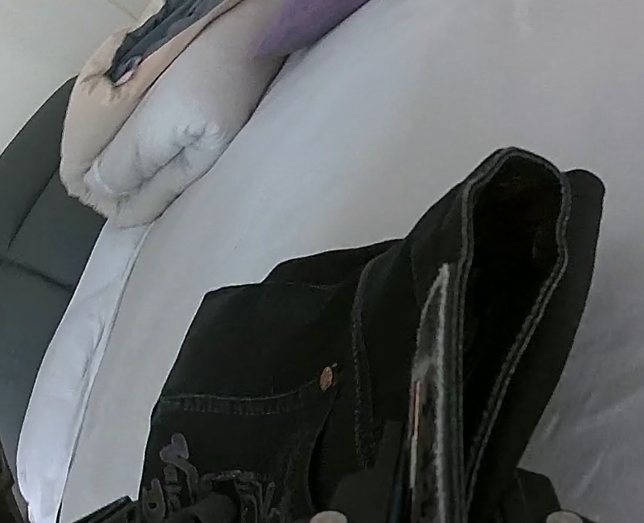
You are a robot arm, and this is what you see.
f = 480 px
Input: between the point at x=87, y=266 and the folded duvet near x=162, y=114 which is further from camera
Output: the point at x=87, y=266
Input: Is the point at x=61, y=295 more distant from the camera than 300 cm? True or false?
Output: false
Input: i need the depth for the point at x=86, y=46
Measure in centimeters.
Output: 219.7 cm
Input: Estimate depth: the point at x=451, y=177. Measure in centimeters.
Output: 31.6 cm
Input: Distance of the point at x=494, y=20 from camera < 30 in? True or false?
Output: true
